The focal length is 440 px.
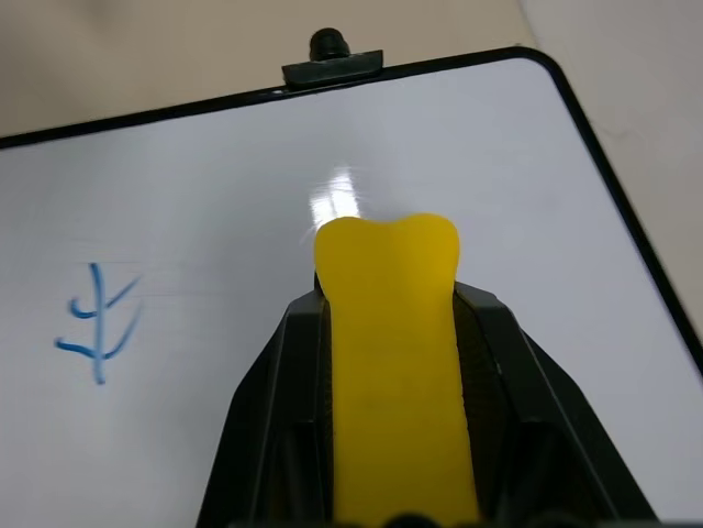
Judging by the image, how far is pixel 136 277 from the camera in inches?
4.52

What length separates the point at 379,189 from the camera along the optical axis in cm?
12.2

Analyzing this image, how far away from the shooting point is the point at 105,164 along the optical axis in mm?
124

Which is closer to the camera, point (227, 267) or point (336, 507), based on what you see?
point (336, 507)

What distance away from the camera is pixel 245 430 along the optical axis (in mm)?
62

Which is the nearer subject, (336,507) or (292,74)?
(336,507)

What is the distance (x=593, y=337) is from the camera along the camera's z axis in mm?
106

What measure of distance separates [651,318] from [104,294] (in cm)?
14.1

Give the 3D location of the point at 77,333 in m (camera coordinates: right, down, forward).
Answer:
(-0.069, 0.018, 0.110)

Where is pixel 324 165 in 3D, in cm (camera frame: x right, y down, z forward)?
(-0.6, -2.8, 12.4)

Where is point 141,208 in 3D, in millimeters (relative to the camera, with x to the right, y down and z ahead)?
(-57, -15, 120)

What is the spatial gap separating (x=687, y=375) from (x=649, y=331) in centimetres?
1.3

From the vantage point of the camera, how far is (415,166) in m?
0.123

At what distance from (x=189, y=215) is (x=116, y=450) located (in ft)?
0.201

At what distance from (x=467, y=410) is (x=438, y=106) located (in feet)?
0.293

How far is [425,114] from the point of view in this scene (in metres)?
0.128

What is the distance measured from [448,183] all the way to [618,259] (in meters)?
0.049

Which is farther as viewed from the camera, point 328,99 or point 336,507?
point 328,99

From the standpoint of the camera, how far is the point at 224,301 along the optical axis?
0.370ft

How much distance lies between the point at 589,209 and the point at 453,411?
0.240 ft

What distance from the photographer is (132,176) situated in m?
0.123
